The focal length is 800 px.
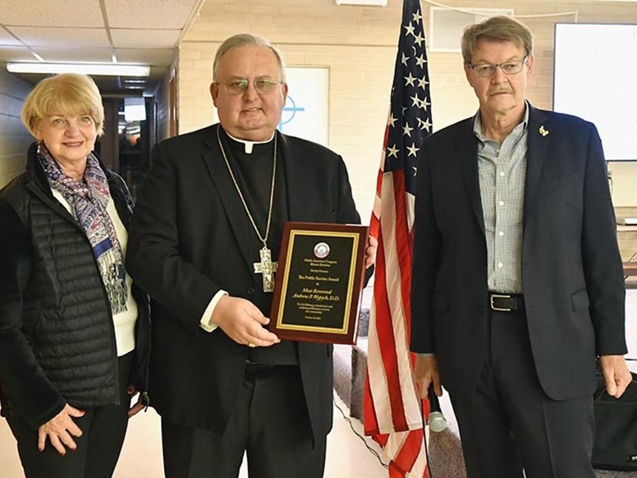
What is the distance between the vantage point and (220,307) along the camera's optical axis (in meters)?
1.86

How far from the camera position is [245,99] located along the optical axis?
2015mm

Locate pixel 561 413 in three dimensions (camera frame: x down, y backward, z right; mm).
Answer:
(439, -2018, 611)

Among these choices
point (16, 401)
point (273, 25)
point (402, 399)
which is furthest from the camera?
point (273, 25)

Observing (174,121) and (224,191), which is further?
(174,121)

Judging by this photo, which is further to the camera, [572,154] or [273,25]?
[273,25]

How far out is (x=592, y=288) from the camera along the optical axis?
79.9 inches

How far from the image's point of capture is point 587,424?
2.06m

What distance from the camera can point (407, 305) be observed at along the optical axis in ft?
10.5

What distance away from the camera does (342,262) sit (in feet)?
6.29

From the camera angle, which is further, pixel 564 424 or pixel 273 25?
pixel 273 25

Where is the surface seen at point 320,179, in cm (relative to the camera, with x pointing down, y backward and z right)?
(-16, -212, 1)

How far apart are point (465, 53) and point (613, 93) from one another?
234 inches

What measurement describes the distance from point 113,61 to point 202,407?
5928mm

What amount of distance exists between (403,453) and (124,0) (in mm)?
2753

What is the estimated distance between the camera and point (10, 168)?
8.33m

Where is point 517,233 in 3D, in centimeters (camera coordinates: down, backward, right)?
(-1, -204, 50)

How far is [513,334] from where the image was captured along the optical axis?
6.64 feet

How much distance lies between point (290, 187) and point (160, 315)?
1.54 ft

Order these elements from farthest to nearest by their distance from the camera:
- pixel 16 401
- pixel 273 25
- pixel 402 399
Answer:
pixel 273 25 > pixel 402 399 > pixel 16 401

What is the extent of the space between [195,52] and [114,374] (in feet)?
17.6

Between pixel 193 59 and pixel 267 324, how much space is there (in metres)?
5.53

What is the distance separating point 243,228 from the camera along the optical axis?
6.58 feet
